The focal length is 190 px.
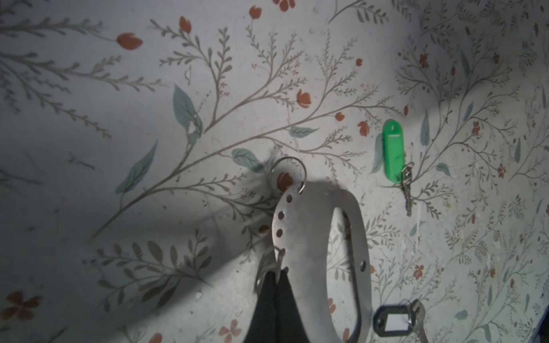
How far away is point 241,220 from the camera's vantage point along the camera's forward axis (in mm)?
114

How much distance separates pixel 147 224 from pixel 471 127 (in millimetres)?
310

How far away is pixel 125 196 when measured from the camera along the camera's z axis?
0.304 ft

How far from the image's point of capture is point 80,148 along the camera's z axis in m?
0.09

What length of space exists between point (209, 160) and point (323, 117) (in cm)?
8.1

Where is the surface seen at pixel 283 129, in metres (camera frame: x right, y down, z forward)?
(0.006, -0.025, 0.124)

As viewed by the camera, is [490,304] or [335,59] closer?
[335,59]

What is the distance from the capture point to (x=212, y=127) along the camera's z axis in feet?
0.35

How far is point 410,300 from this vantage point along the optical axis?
0.18 metres

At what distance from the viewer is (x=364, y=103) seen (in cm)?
15.0

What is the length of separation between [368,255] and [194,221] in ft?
0.43

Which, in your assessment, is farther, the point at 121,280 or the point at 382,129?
the point at 382,129

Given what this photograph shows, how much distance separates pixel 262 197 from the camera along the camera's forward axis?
0.12 m

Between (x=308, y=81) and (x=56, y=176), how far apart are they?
0.14 m

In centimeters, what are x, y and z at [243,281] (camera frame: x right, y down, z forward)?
(-1.9, 6.2, 11.5)

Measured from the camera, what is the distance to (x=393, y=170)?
15.8 centimetres

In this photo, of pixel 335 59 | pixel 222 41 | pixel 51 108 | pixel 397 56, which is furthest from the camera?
pixel 397 56
